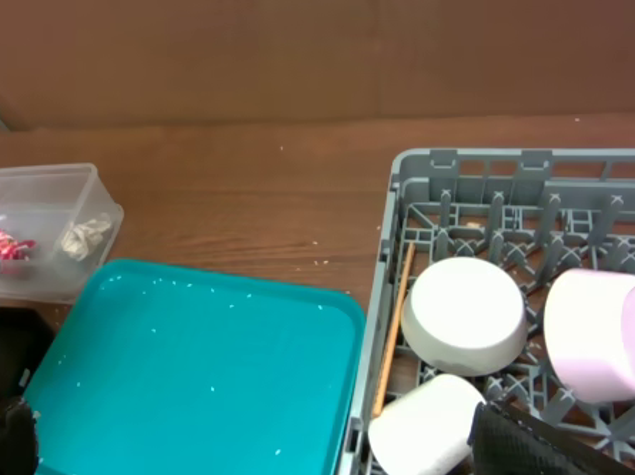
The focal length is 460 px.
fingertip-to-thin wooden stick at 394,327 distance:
41.0 centimeters
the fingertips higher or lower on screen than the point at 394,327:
lower
